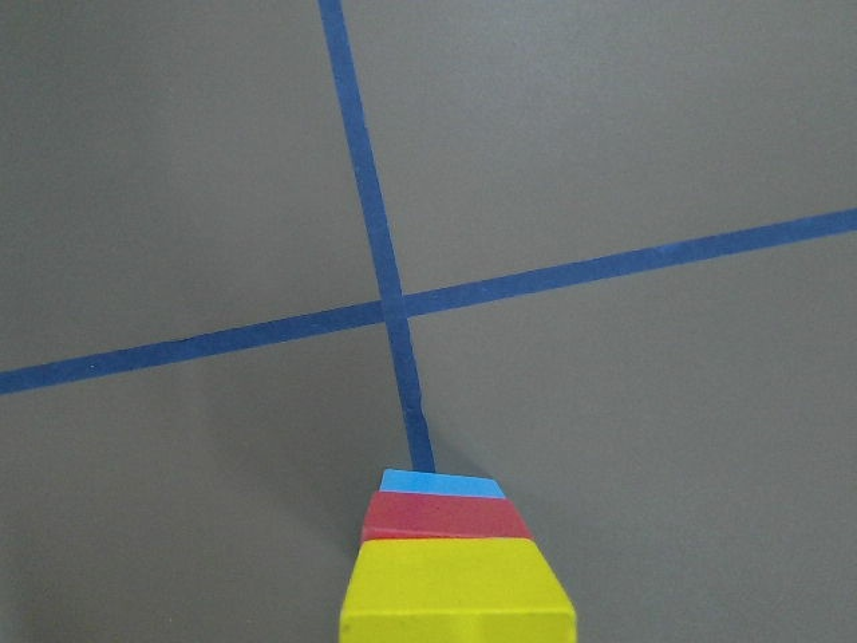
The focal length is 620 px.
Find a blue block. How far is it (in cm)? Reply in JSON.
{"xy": [397, 481], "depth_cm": 25.4}
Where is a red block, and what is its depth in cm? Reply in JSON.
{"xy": [397, 515], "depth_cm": 20.4}
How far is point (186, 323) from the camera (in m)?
0.278
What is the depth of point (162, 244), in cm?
27.9
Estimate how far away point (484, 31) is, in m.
0.284
